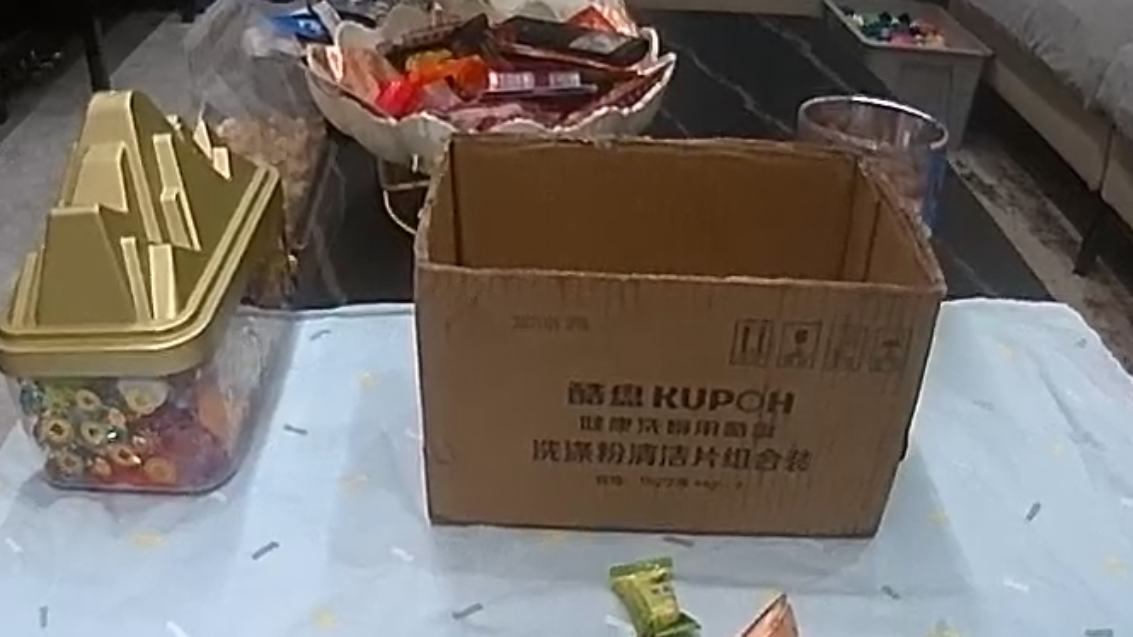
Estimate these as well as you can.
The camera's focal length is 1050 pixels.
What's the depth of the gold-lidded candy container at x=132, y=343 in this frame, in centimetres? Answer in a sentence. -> From the viewpoint of this photo, the gold-lidded candy container at x=132, y=343 is 49.6 centimeters away.
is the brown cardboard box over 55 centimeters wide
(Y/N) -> N
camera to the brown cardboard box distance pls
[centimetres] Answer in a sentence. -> In this image, the depth of the brown cardboard box is roughly 43.9 centimeters.
